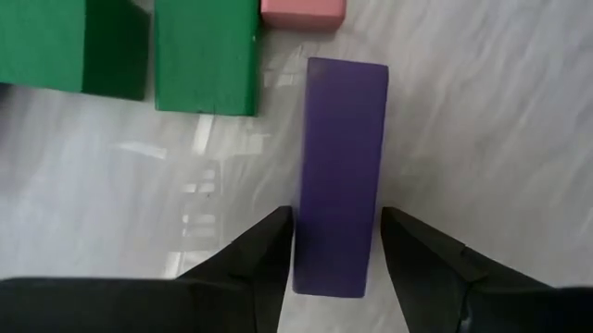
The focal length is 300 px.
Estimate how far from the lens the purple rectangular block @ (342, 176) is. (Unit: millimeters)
about 88 millimeters
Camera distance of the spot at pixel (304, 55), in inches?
about 3.8 inches
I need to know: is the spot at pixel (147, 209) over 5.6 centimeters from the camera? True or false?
true
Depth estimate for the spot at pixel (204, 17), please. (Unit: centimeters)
about 7.8 centimeters
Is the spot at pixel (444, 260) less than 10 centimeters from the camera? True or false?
true
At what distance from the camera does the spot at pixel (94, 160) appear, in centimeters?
about 9.9 centimeters
